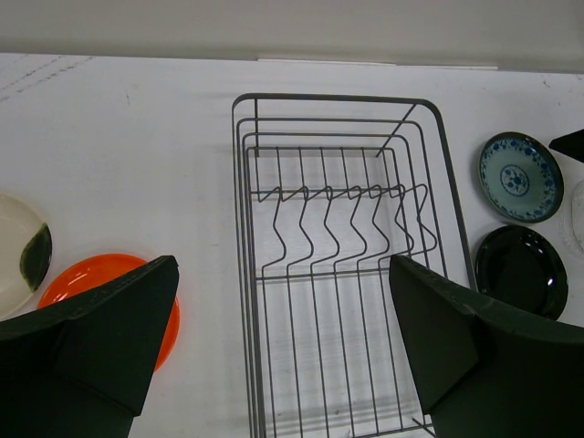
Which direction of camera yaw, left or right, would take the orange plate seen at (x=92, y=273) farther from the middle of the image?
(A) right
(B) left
A
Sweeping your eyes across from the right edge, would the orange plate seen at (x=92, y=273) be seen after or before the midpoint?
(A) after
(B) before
A
